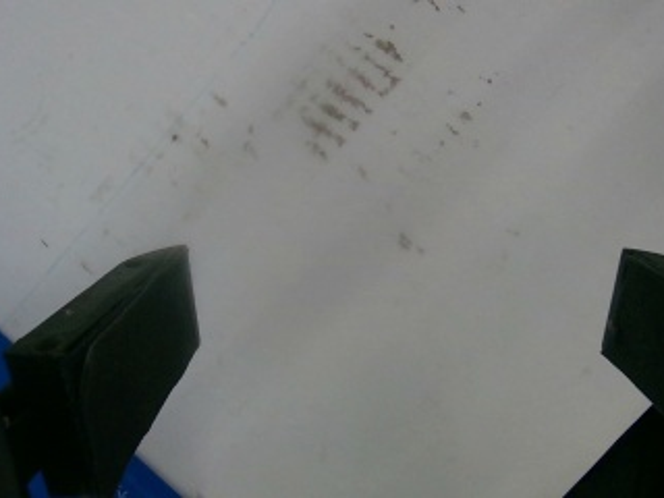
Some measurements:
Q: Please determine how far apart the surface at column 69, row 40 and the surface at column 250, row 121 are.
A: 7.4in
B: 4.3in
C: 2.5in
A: B
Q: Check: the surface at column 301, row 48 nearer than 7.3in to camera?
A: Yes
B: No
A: B
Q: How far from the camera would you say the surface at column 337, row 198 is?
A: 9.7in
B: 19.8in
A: A
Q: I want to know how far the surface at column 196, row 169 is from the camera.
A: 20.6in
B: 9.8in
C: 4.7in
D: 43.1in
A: B
